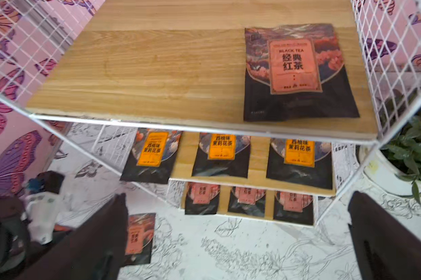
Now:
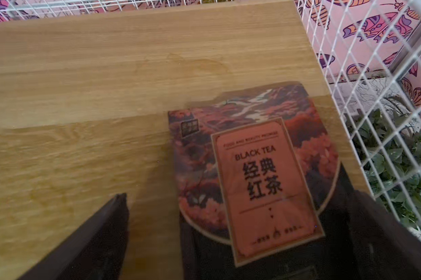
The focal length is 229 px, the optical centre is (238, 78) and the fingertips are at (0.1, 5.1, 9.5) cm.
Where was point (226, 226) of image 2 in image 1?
[269, 78]
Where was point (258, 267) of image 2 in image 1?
[282, 96]
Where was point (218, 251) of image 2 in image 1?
[262, 87]
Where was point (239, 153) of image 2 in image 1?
[281, 49]
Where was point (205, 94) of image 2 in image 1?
[272, 22]
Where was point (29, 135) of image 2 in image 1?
[177, 33]
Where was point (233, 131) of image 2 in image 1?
[280, 40]
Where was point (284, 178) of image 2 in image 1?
[305, 64]
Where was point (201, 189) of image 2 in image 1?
[258, 63]
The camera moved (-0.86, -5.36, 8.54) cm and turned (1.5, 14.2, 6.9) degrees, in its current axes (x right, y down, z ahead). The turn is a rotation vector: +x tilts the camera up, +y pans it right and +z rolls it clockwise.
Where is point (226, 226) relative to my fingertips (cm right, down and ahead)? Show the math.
Same point in image 1: (269, 78)
Lens distortion: small
Corrected for the turn = (269, 78) rotated by (-1.5, -14.2, -6.9) degrees = (212, 84)
Parallax in y = 84 − 226 = -142 px
Pixels from centre = 84 − 78 = 6 px
Depth = (focal length × move down − pixels from centre × move ahead) / parallax = (229 × (-5.36) − 6 × 8.54) / (-142) = (-1227.44 − 51.24) / (-142) = -1278.68 / (-142) = 9.0 cm
Right of the camera ≈ -0.4 cm
Down from the camera ≈ 5.5 cm
Offset = (right, down, depth) − fingertips = (-0.4, 5.5, 9.0) − (0.1, 5.1, 9.5) = (-0.5, 0.4, -0.5) cm
Between the fingers? yes
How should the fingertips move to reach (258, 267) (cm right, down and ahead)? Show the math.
Same point in image 1: (282, 96)
Lens distortion: small
Corrected for the turn = (282, 96) rotated by (-1.5, -14.2, -6.9) degrees = (227, 100)
Parallax in y = 100 − 267 = -167 px
Pixels from centre = 100 − 78 = 22 px
Depth = (focal length × move down − pixels from centre × move ahead) / parallax = (229 × (-5.36) − 22 × 8.54) / (-167) = (-1227.44 − 187.88) / (-167) = -1415.32 / (-167) = 8.5 cm
Right of the camera ≈ 0.8 cm
Down from the camera ≈ 6.6 cm
Offset = (right, down, depth) − fingertips = (0.8, 6.6, 8.5) − (0.1, 5.1, 9.5) = (0.7, 1.5, -1.0) cm
Between the fingers? yes
